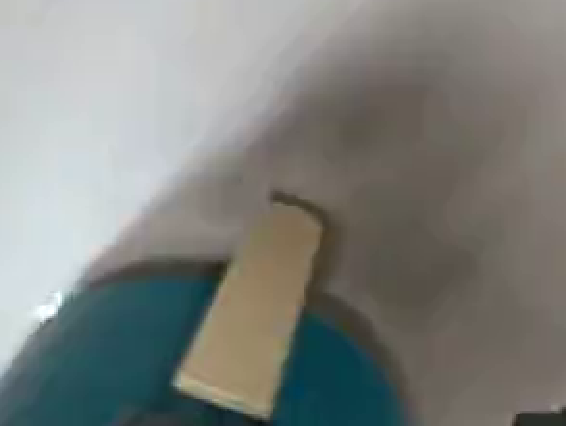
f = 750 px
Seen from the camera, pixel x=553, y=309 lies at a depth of 38.3 centimeters.
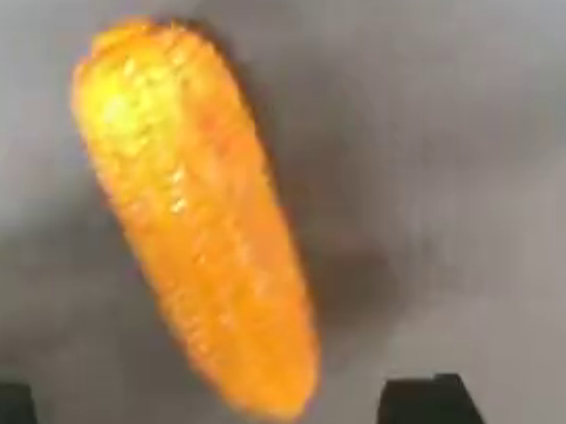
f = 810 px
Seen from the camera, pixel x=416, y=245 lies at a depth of 26.5 centimeters.
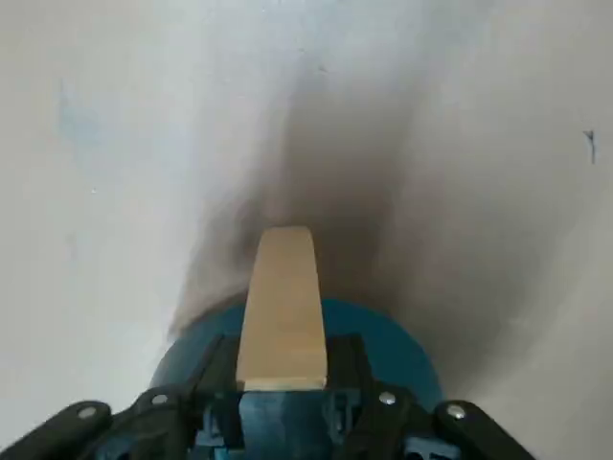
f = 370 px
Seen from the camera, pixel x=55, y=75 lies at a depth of 20.3 centimeters.
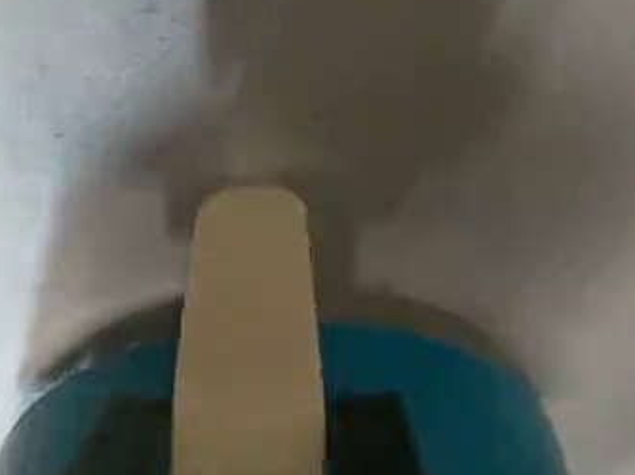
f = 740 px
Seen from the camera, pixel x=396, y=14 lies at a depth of 17.7 centimeters.
